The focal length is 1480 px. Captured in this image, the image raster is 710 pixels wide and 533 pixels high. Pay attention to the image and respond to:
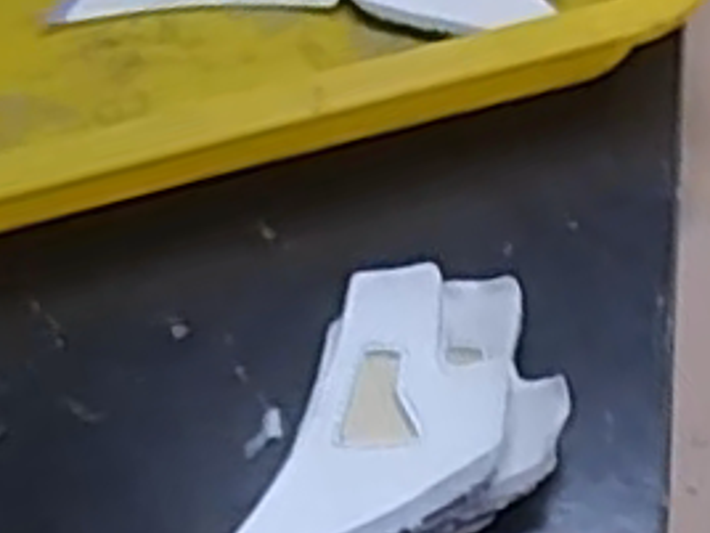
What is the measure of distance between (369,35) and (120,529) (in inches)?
6.20

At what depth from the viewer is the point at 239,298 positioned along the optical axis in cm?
39.5

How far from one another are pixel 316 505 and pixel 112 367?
0.244ft

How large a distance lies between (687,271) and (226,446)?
0.450 feet

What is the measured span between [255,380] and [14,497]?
0.07 m

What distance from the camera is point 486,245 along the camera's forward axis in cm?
39.6

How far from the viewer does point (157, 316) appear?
1.289ft

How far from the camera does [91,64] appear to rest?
431 mm

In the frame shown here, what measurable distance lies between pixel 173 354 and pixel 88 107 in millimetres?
81

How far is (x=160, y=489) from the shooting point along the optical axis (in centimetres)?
36.9

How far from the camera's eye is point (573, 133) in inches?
16.10

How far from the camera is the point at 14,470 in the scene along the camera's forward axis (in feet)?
1.23

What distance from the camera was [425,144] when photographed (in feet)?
1.34

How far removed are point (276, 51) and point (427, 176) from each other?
2.42 inches

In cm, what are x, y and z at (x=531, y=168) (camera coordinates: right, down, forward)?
(4.9, -2.7, 40.6)

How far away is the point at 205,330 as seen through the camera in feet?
1.28

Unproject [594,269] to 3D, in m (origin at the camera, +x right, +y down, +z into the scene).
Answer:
(0.063, 0.001, 0.389)

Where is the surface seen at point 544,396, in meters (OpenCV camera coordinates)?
(0.044, 0.030, 0.347)
